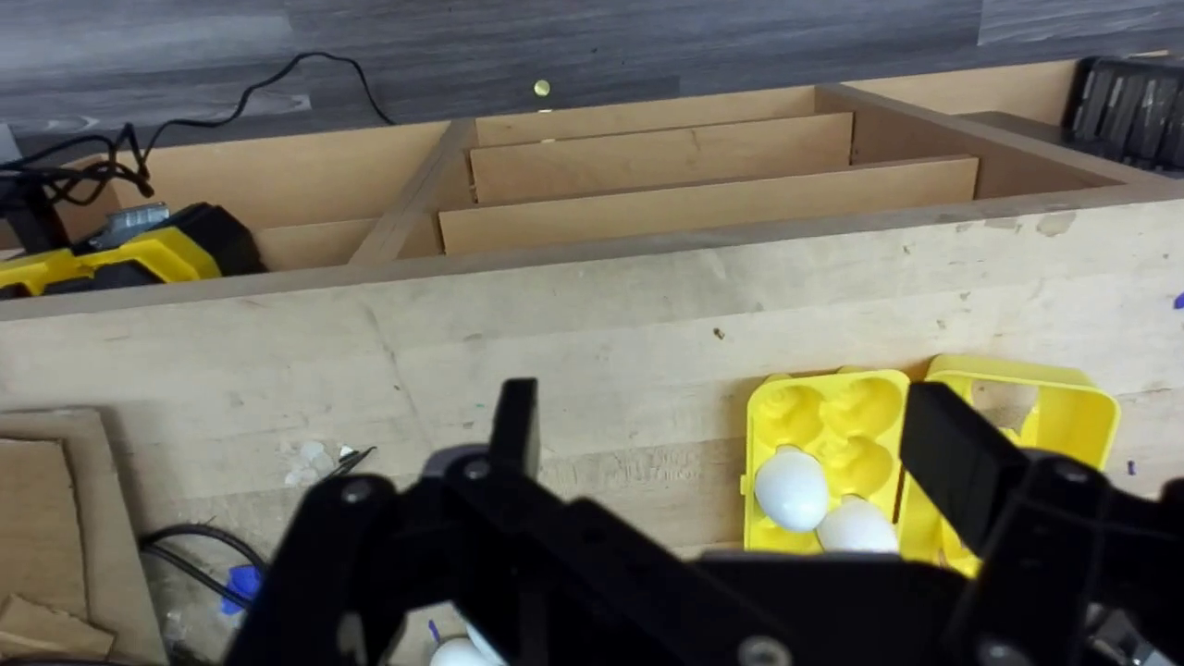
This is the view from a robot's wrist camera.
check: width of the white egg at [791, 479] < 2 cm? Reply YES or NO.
NO
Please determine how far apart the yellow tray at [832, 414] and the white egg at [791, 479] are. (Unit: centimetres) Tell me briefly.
approx 5.6 cm
